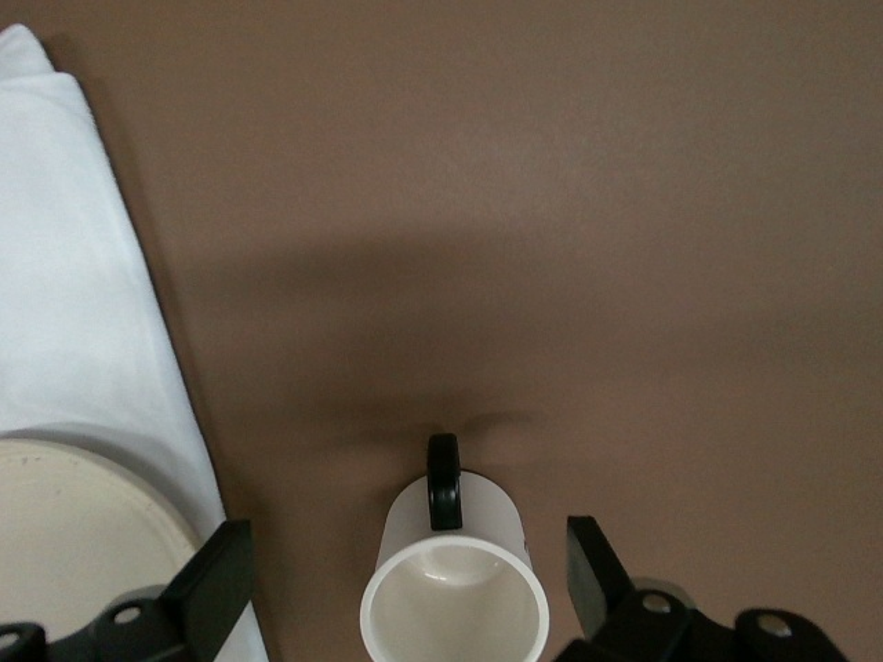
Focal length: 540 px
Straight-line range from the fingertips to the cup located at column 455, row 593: 0.226 meters.
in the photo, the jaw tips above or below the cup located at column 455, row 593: Above.
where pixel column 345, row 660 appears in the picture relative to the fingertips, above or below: Below.
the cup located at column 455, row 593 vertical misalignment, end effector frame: 0.137 meters down.
